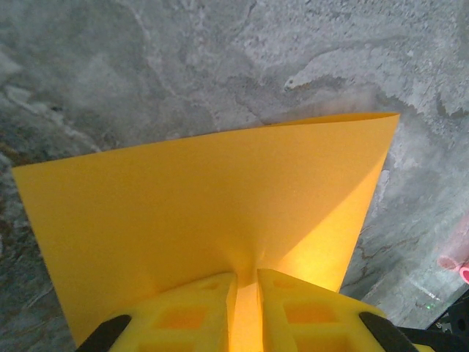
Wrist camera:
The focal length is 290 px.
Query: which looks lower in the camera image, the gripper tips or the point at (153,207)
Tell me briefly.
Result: In the camera image, the gripper tips appear lower than the point at (153,207).
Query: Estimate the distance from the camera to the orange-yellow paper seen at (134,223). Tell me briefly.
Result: The camera is 6.3 centimetres from the orange-yellow paper.
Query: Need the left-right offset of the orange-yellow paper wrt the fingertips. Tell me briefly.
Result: Maybe 2.4 centimetres left.
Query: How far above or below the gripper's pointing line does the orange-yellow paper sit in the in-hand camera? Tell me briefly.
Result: A correction of 3.5 centimetres up.
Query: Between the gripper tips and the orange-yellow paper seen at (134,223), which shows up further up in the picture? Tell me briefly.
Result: The orange-yellow paper seen at (134,223) is further up in the picture.
